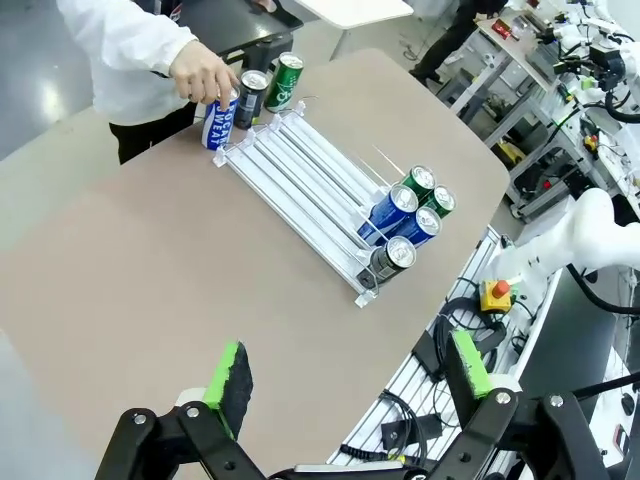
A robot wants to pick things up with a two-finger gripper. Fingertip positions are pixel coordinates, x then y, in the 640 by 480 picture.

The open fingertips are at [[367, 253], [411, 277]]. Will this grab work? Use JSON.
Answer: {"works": true}

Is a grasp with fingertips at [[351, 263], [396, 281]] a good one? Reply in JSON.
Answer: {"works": false, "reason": "slips"}

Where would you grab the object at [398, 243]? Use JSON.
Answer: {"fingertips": [[374, 238], [401, 284]]}

